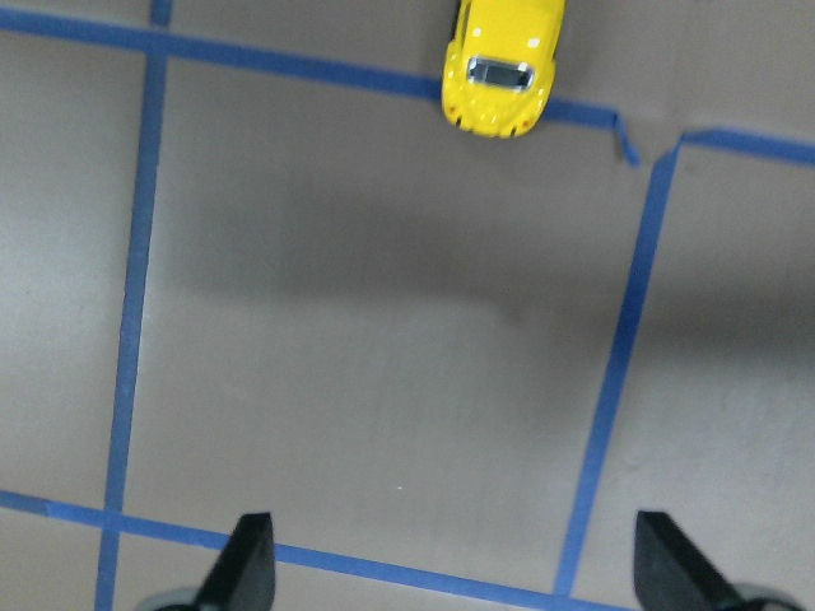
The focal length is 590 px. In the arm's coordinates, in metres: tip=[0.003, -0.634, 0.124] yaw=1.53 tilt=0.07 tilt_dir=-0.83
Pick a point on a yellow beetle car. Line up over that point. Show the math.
Yellow beetle car: at (499, 66)
Where the gripper would land: (448, 379)
Error right in the picture ≈ 0.021 m
Error up in the picture ≈ 0.144 m
Picture right, in the arm's axes = (cos(yaw), sin(yaw)) = (cos(1.53), sin(1.53)) = (0.041, 0.999)
Picture up, in the arm's axes = (-sin(yaw), cos(yaw)) = (-0.999, 0.041)
Move = error right × picture right + error up × picture up = 0.021 × (0.041, 0.999) + 0.144 × (-0.999, 0.041) = (-0.143, 0.027) m
New position = tip + move = (0.003, -0.634) + (-0.143, 0.027) = (-0.140, -0.607) m
Length of the move = √((-0.143)² + 0.027²) = 0.146 m
Already lined up (within 0.02 m)? 0.146 ≥ 0.02, so no
